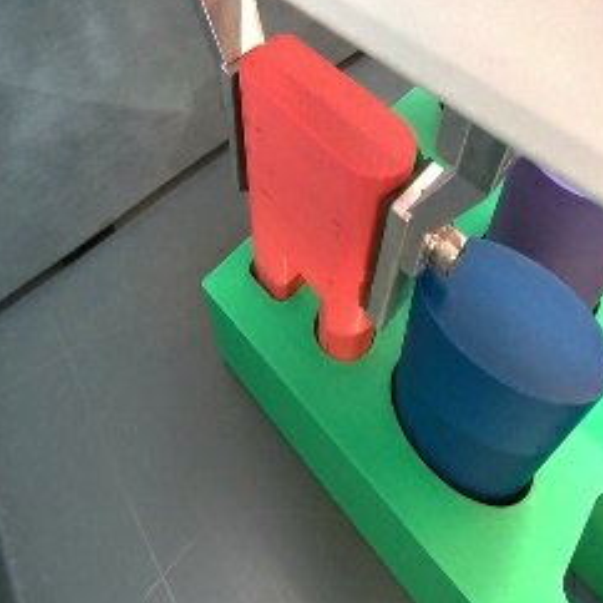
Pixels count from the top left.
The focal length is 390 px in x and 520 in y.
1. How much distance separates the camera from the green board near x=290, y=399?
It's about 16.5 cm away.
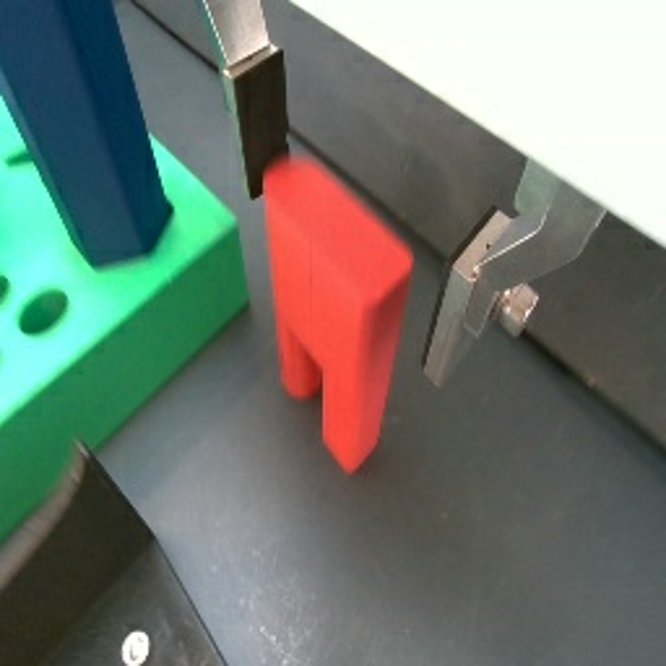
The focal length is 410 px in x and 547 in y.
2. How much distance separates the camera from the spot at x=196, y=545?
It's about 18.9 cm away.
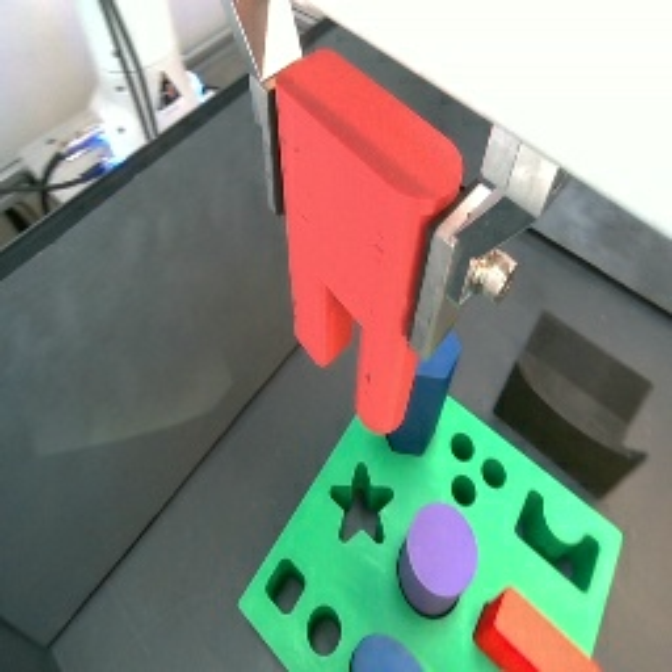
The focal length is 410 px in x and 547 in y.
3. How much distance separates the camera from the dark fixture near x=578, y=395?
It's about 44.7 cm away.
